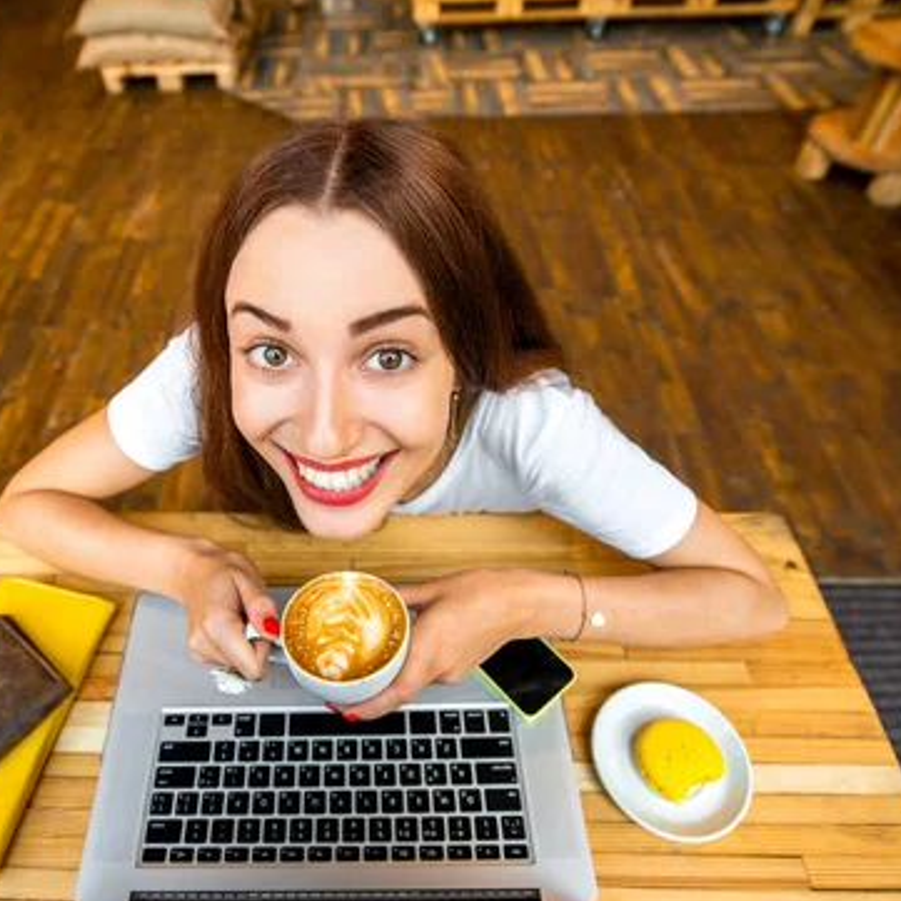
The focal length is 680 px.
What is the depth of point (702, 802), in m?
0.699
